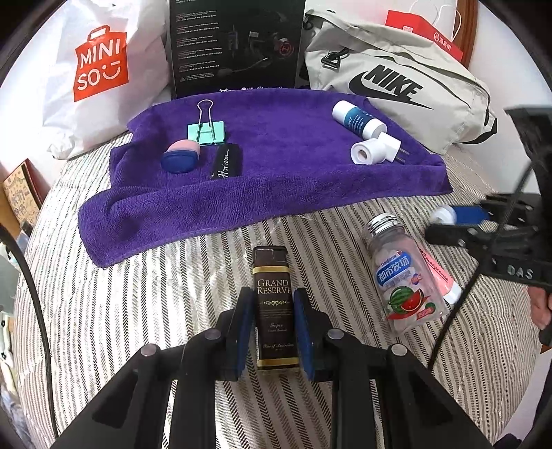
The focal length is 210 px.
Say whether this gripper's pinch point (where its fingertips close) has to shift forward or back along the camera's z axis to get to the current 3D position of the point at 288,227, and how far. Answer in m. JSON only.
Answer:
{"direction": "forward", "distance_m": 0.028}

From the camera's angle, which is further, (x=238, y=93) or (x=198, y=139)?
(x=238, y=93)

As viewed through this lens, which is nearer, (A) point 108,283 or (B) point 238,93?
(A) point 108,283

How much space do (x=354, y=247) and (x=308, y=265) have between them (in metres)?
0.041

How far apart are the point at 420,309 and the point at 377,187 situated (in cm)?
11.3

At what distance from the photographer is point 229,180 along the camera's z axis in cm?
13.0

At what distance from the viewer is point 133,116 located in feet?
0.733

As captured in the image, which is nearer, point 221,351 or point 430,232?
point 221,351

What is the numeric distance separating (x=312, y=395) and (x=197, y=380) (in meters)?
0.076

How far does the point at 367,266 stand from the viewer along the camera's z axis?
14.3cm

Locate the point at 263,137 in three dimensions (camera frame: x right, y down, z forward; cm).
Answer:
(-1.1, -11.5, 22.1)

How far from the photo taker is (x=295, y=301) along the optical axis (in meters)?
0.111

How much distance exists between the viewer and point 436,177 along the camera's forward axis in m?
0.176

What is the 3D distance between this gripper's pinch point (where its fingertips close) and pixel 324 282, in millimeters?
35

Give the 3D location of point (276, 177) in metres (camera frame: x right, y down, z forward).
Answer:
(0.002, -0.041, 0.135)

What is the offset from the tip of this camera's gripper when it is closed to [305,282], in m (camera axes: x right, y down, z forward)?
(0.022, -0.007, 0.004)

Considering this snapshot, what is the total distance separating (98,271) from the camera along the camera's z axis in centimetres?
12.6

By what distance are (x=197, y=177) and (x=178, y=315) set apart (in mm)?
121

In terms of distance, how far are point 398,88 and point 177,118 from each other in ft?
1.111

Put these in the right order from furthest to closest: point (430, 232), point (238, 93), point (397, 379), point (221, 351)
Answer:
point (238, 93), point (430, 232), point (221, 351), point (397, 379)

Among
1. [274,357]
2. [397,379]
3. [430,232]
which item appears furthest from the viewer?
[430,232]

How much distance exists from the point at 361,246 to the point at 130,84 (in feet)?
1.106

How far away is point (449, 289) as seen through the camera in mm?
121

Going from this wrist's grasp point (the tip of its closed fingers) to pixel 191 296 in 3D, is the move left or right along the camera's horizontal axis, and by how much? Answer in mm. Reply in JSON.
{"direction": "left", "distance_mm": 52}

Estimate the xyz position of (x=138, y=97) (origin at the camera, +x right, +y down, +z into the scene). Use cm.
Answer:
(-19.3, -20.4, 20.8)

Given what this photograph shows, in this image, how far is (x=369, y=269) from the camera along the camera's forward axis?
14.2 cm

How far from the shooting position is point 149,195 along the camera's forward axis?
0.118 metres
